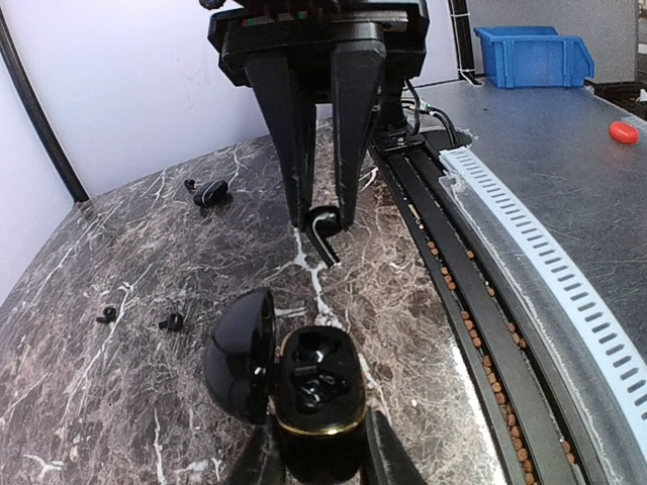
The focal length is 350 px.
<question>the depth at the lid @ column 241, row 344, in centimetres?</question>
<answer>8.6</answer>
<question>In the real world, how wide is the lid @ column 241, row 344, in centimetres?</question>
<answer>1.8</answer>
